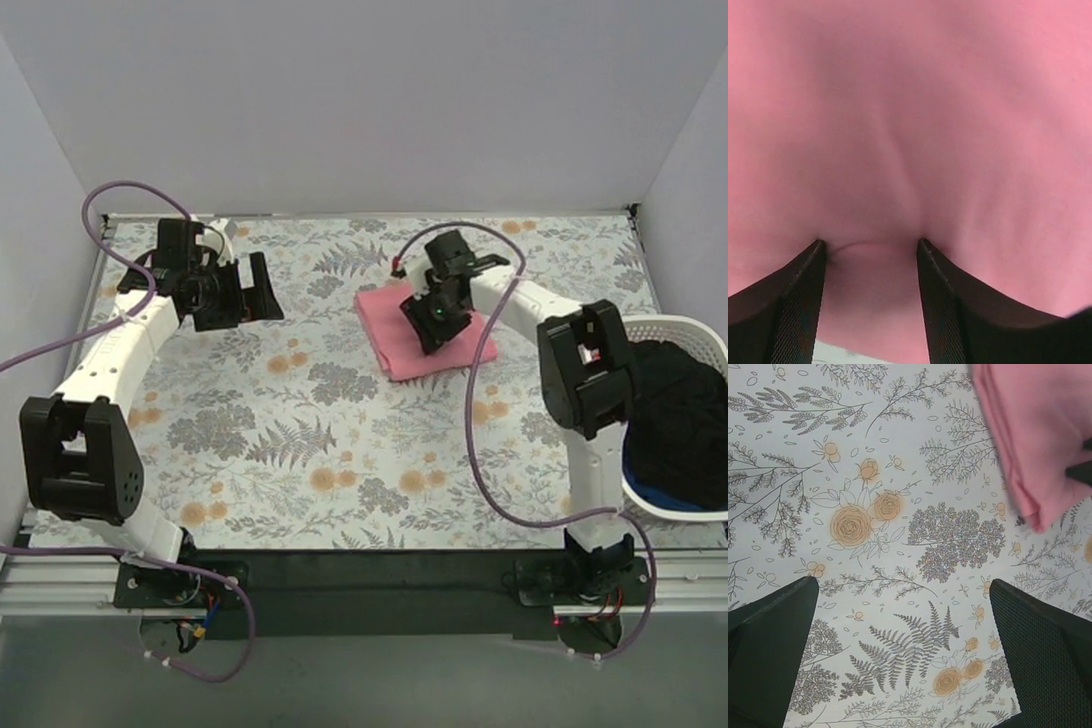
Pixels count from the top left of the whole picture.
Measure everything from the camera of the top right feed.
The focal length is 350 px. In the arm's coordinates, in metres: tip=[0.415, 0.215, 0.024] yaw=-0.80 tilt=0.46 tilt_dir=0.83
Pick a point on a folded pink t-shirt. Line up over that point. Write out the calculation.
Folded pink t-shirt: at (883, 119)
Where the gripper would land: (871, 241)
Offset right in the picture ≈ 0.005 m
Offset up in the picture ≈ 0.054 m
Picture right, in the arm's axes = (cos(yaw), sin(yaw)) = (cos(-0.80), sin(-0.80)) = (0.697, -0.717)
Picture up, in the arm's axes = (-sin(yaw), cos(yaw)) = (0.717, 0.697)
Move = offset right * picture right + offset up * picture up = 0.005 * (0.697, -0.717) + 0.054 * (0.717, 0.697) = (0.042, 0.034) m
New position = tip + move = (0.415, 0.215) + (0.042, 0.034) = (0.457, 0.249) m
Distance to move = sqrt(0.042^2 + 0.034^2) = 0.054 m
Lined up to begin with (within 0.02 m)? 0.054 >= 0.02, so no
